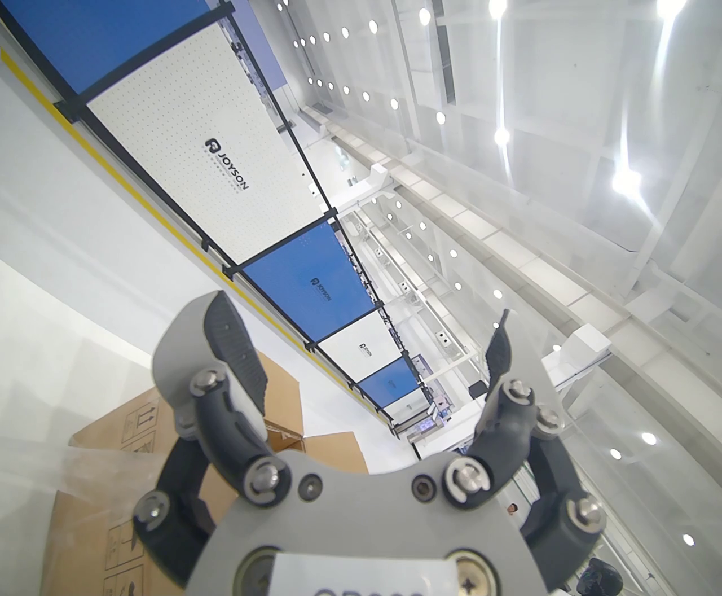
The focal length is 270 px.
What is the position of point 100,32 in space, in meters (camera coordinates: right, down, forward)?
(-1.491, -1.467, 1.272)

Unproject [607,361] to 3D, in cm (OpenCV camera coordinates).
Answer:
(437.9, 117.3, 473.3)

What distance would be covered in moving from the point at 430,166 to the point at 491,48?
3190 mm

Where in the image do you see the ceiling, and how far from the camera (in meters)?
(563, 142), 4.509 meters

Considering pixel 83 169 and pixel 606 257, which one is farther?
pixel 606 257

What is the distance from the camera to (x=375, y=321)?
3.76 m

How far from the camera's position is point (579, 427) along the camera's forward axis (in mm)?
6433

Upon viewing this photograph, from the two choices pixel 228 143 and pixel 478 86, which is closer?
pixel 228 143

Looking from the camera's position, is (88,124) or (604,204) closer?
(88,124)

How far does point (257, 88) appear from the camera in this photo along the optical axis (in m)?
1.75

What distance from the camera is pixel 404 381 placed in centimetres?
505.6

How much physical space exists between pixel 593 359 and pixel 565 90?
4532mm

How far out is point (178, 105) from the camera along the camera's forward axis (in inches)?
64.36

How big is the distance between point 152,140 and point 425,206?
7.15 m

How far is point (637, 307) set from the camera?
4.44 m

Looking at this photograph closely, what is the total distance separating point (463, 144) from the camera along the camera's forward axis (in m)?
6.25

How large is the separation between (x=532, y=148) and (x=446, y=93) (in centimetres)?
232.3

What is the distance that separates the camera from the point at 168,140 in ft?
5.68
